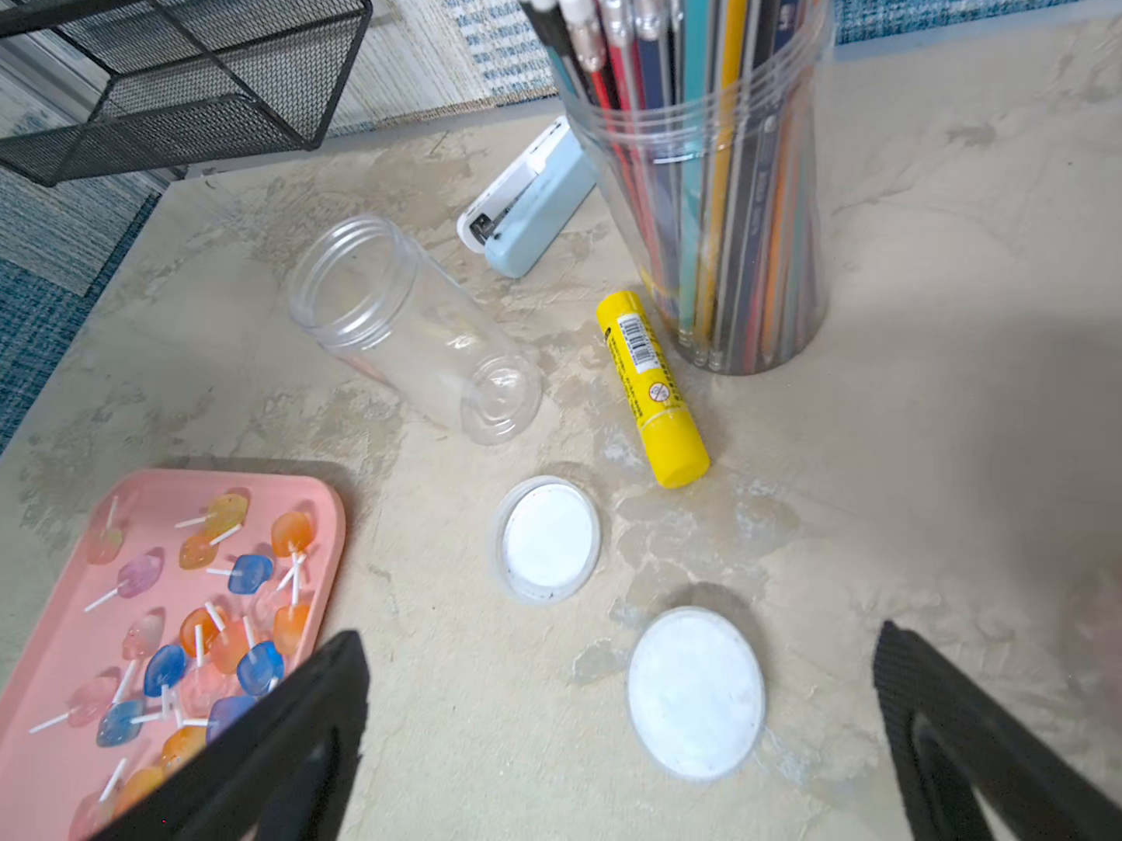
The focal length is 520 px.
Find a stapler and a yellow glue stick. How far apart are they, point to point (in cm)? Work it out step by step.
Stapler: at (526, 205), depth ≈ 32.2 cm
Yellow glue stick: at (649, 384), depth ≈ 24.8 cm
Gap in the image plane ≈ 12.4 cm
Depth gap = 32.2 - 24.8 = 7.4 cm
Total distance = sqrt(gap in the image plane^2 + depth gap^2) = sqrt(12.4^2 + 7.4^2) = 14.4 cm
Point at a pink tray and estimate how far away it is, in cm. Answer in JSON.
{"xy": [26, 716], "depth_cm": 31.0}
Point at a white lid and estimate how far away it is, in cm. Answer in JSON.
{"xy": [694, 692], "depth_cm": 20.3}
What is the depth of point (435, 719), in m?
0.241
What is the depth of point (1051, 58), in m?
0.279
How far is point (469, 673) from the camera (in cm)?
24.4
